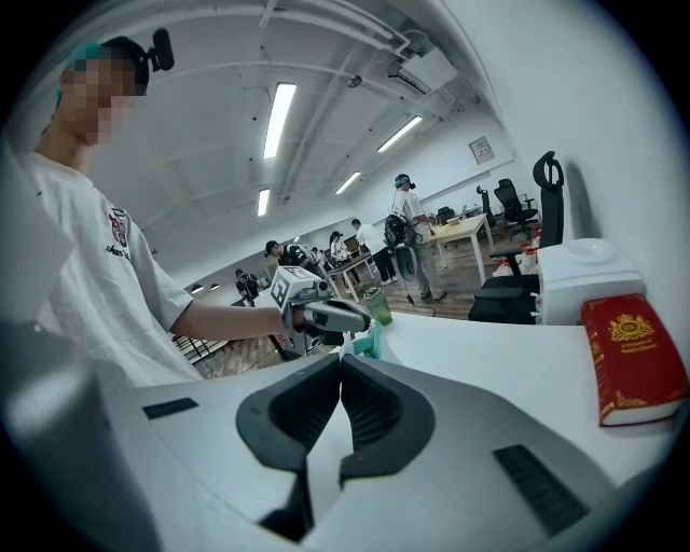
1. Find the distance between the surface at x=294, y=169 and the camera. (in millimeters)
3618 mm.
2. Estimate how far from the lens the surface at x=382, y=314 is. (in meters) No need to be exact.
Looks like 0.63 m.
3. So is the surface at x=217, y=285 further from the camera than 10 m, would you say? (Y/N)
N
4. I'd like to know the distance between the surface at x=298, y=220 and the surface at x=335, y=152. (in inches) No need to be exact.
About 99 in.
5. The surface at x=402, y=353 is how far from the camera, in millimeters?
The camera is 450 mm from the surface at x=402, y=353.
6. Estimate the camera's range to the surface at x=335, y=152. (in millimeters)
About 3686 mm.
